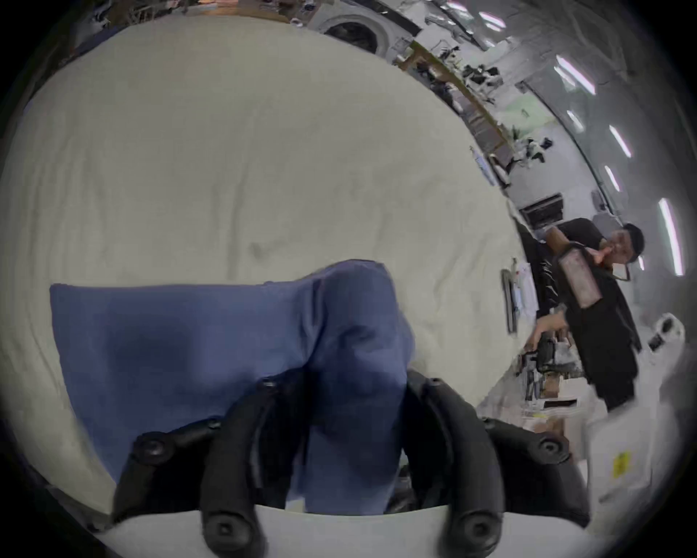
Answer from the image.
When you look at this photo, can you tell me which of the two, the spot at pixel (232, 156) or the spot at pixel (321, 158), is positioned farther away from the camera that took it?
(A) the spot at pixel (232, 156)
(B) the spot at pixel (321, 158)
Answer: (B) the spot at pixel (321, 158)
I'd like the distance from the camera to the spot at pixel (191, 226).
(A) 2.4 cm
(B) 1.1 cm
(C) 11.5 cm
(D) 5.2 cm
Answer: (C) 11.5 cm
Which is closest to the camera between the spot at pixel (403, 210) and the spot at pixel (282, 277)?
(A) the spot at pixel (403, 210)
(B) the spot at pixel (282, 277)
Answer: (B) the spot at pixel (282, 277)
